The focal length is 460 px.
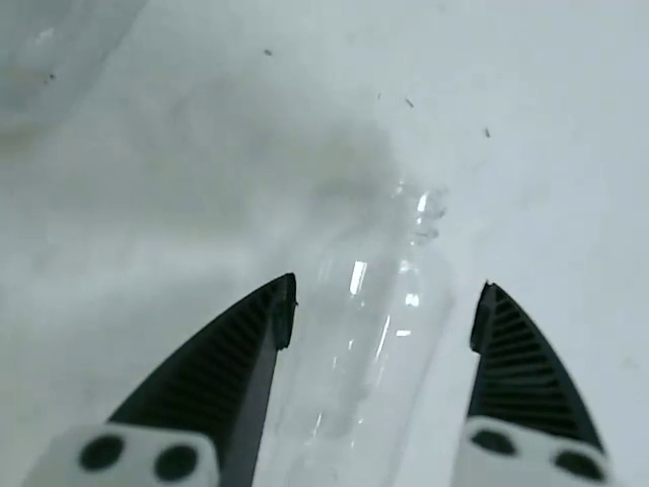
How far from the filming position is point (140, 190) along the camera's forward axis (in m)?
0.133

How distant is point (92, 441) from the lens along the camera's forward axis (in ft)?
0.242

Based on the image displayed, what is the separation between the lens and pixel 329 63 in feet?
0.428

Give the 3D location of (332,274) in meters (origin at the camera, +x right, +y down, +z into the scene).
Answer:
(0.000, 0.010, 0.152)

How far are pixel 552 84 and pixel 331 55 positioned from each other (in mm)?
71

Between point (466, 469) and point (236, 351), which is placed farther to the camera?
point (236, 351)

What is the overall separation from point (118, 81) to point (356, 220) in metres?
0.078

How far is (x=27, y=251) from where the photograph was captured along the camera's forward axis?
0.132 m

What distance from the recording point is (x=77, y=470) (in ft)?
0.225

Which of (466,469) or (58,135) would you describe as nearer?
(466,469)

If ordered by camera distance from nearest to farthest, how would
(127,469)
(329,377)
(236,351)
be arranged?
(127,469) < (236,351) < (329,377)

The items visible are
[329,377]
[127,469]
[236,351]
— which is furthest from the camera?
[329,377]

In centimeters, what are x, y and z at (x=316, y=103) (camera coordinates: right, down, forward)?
(-0.5, -4.1, 13.4)

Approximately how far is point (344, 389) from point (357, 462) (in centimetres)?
3.5

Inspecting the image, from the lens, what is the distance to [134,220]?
5.33 inches

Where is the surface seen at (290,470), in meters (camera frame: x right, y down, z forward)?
(-0.016, 0.086, 0.175)

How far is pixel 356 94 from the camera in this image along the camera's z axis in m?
0.134

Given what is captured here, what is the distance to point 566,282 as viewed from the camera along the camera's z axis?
0.171 m

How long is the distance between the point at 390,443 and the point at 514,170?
0.113m

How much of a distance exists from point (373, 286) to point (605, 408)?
0.406 ft

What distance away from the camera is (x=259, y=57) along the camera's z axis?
12.7 cm

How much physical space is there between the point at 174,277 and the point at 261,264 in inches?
1.06

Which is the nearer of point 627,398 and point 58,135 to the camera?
point 58,135
